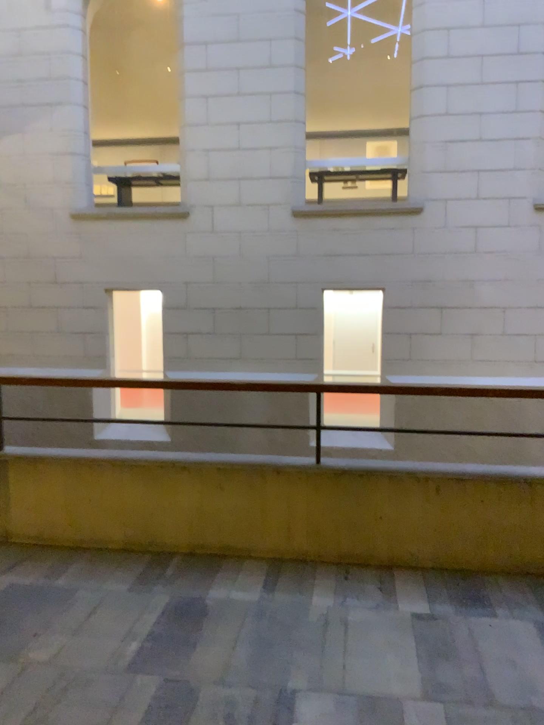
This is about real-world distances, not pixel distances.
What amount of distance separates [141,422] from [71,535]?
2.44 ft

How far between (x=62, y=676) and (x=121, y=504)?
1.19m

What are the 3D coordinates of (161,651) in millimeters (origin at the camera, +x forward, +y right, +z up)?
(2350, -425, -1154)

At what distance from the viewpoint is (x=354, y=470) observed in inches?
124

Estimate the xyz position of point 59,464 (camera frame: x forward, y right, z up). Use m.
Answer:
(3.38, -1.18, -0.61)

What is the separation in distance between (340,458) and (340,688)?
47.8 inches

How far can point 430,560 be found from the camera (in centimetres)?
311

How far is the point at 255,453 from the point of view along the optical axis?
3227mm

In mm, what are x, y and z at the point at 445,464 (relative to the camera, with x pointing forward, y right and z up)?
(3092, 890, -562)

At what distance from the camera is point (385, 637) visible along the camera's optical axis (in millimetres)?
2455

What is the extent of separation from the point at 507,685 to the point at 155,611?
1433 millimetres

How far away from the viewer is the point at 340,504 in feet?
10.4

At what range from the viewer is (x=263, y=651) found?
2352 mm

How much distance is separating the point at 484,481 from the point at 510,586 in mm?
499

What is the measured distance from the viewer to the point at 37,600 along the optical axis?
9.00 feet

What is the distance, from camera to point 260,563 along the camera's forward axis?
3.13 metres

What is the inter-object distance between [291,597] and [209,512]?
0.70 m

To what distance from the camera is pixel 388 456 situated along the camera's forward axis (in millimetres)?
3162
